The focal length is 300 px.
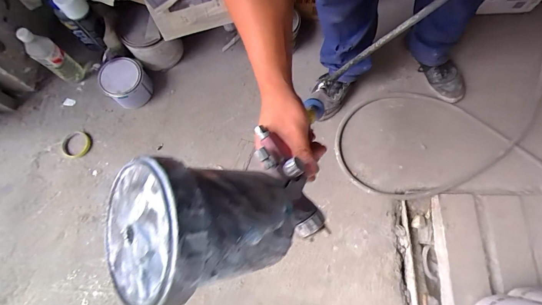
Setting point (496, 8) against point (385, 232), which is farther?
point (496, 8)

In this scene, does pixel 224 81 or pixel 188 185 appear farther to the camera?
pixel 224 81

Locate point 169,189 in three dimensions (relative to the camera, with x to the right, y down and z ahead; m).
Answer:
(-0.056, 0.020, 0.166)

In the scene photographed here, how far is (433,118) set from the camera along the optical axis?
0.92 meters

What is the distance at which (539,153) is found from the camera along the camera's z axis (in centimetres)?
86.6

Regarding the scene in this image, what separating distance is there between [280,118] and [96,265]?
782mm

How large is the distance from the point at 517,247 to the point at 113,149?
3.933 ft

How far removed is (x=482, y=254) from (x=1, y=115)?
1516mm

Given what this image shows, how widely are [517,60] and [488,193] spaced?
0.50 m

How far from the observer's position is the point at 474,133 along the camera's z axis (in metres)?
0.89

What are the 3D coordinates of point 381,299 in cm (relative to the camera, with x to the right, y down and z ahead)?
(28.7, 38.1, 77.4)

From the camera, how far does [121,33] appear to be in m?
0.89

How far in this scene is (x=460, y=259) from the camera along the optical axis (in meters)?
0.79

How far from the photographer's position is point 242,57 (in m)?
1.02

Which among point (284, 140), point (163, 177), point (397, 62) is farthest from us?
point (397, 62)

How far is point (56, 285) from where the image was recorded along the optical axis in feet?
2.69

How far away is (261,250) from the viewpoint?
0.726 feet

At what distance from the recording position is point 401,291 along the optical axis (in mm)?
789

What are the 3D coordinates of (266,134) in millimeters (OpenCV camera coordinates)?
(-5, -21, 343)

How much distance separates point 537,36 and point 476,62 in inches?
7.66

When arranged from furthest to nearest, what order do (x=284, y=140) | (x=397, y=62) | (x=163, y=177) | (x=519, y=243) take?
(x=397, y=62) > (x=519, y=243) > (x=284, y=140) > (x=163, y=177)

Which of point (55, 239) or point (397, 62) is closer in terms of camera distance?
point (55, 239)

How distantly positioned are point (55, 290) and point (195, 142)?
0.56 meters
